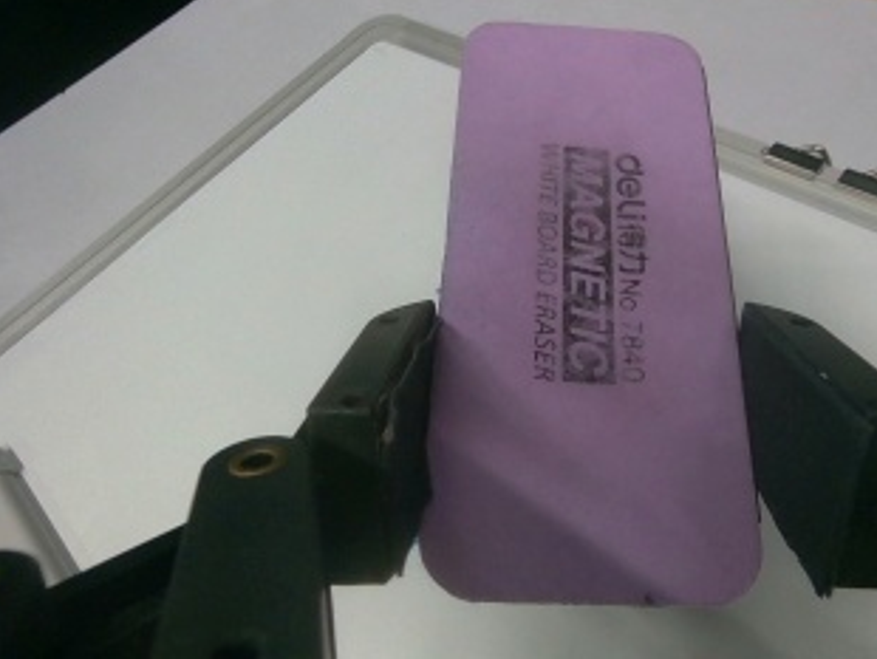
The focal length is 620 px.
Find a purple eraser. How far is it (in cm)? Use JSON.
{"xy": [589, 510], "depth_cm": 8.5}
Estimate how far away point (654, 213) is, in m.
0.101
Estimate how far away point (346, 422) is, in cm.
6.8
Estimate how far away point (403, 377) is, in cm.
7.8
